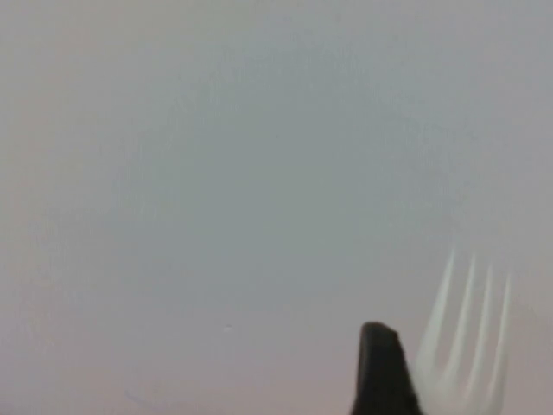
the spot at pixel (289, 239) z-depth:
12.1 inches
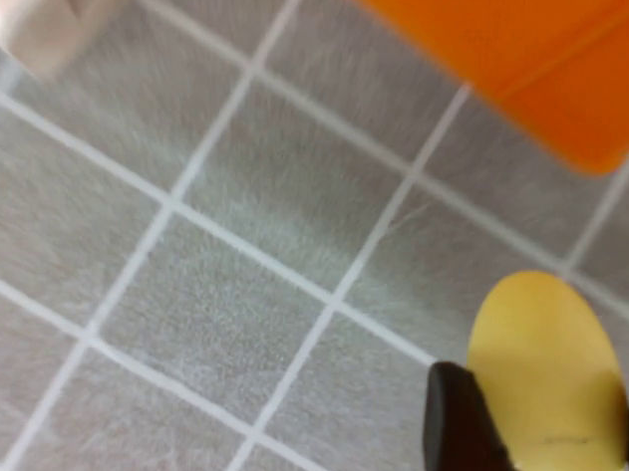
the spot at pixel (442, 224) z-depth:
6.2 inches
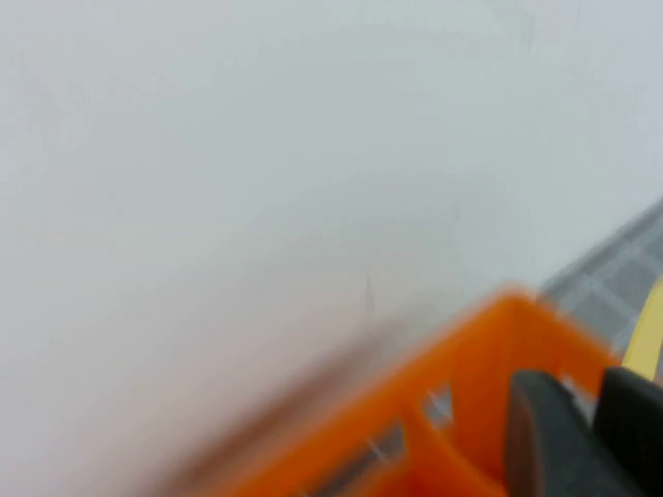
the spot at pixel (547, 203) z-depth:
16.8 inches
